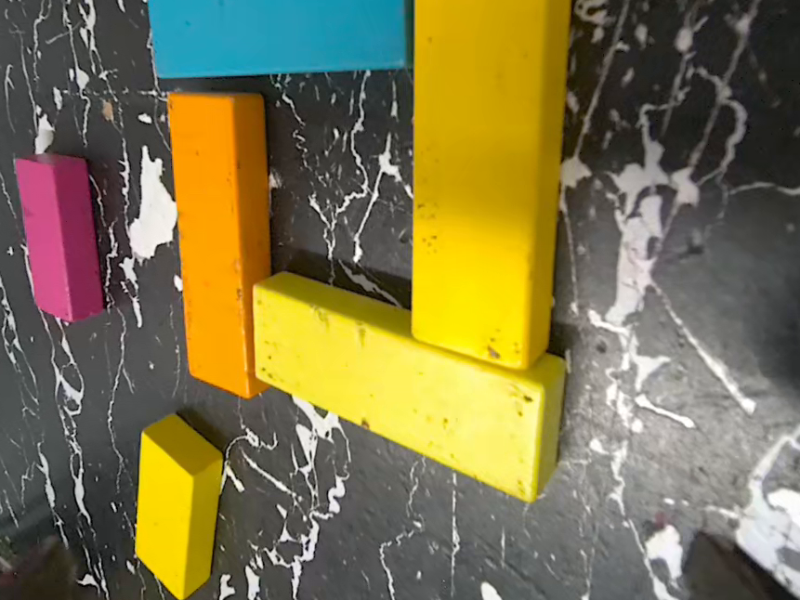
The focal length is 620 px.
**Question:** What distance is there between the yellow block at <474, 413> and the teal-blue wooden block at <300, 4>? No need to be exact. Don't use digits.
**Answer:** Four inches

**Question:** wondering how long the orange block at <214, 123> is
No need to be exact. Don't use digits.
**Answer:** Three inches

